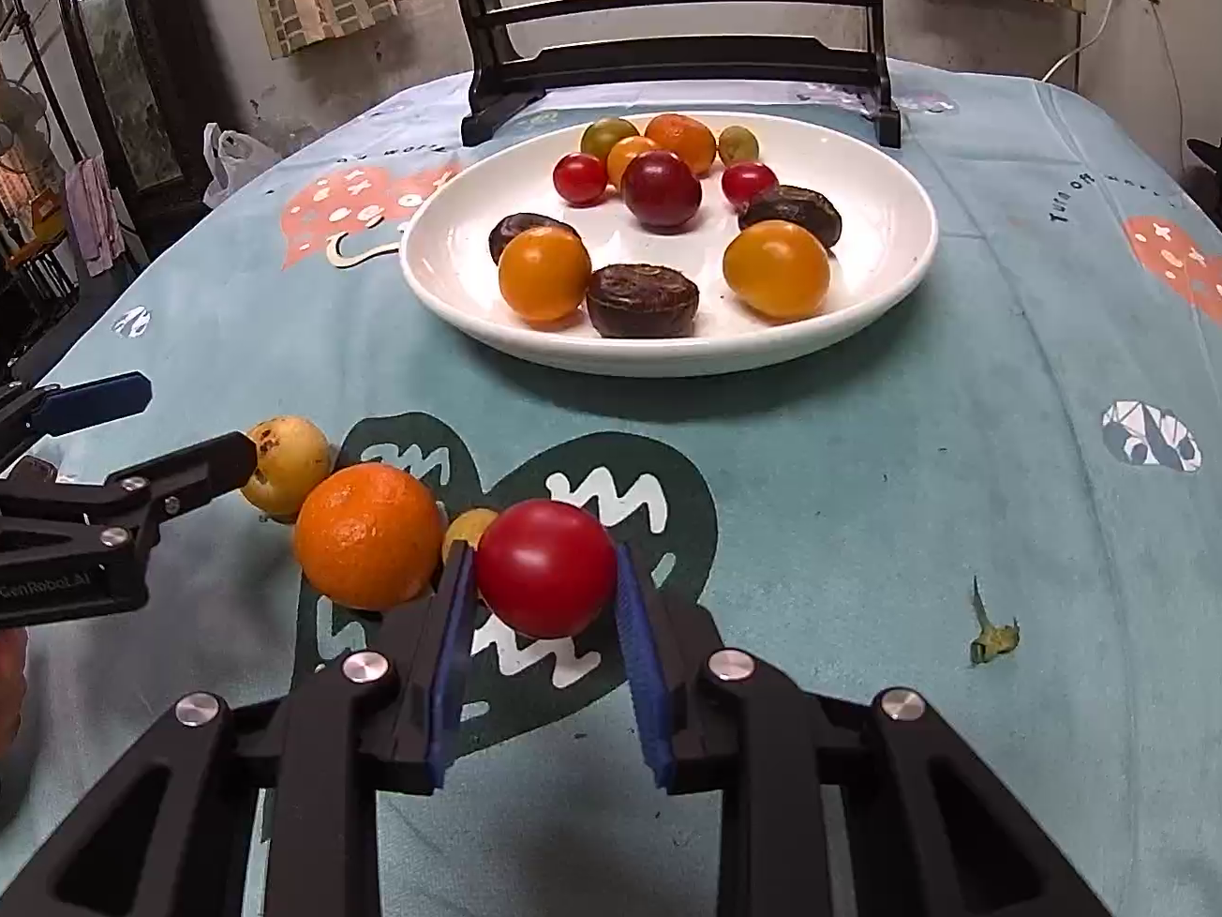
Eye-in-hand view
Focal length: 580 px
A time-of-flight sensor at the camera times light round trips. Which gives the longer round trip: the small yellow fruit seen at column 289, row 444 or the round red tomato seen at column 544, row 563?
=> the small yellow fruit
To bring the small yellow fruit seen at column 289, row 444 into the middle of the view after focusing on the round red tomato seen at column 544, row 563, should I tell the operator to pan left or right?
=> left
